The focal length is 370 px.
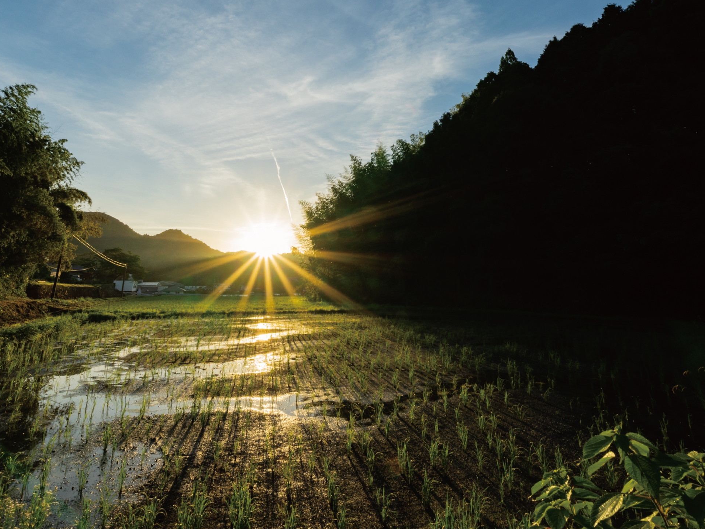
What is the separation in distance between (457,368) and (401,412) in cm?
297

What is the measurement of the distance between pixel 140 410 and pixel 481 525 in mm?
4759

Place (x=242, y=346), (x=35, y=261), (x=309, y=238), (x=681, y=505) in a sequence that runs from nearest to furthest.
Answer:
1. (x=681, y=505)
2. (x=242, y=346)
3. (x=35, y=261)
4. (x=309, y=238)

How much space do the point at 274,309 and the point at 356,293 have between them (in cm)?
1086

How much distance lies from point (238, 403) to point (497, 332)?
10.3 metres

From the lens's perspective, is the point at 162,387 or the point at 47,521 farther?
the point at 162,387

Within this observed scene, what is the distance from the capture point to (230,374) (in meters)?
7.58

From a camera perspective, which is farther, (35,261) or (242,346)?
(35,261)

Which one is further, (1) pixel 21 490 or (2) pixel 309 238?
(2) pixel 309 238

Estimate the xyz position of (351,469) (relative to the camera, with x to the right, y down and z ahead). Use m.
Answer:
(0.00, 2.12, 3.78)

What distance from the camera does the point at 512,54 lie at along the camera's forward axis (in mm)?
27794

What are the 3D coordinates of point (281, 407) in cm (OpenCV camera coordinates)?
(-106, 217, 568)

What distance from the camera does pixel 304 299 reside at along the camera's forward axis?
38.4 metres

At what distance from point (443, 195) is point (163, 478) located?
25.4 metres

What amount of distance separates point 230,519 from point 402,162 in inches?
1232

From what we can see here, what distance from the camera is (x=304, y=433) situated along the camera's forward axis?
4689 mm

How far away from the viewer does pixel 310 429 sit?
482 centimetres

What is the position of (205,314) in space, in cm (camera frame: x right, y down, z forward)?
(-724, 252, 1897)

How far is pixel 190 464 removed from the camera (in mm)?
3923

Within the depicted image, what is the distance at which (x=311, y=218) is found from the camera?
38.2 m

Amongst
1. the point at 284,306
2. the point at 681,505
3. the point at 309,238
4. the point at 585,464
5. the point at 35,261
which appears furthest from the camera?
the point at 309,238

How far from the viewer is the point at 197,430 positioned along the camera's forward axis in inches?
189

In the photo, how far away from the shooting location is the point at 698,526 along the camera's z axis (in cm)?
113
